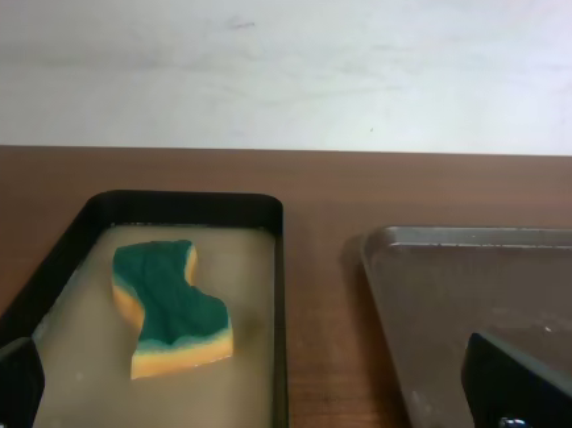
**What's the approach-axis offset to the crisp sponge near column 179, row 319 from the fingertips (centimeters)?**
About 15.7 cm

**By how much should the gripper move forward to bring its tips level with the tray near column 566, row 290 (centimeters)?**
About 22.2 cm

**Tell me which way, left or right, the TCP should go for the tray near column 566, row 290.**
Right

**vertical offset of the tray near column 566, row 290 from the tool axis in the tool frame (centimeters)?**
14.8 cm down

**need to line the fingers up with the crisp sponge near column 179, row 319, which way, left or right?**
Left

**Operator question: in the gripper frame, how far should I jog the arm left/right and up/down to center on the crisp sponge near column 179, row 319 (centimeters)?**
5.1 cm left / 12.4 cm down

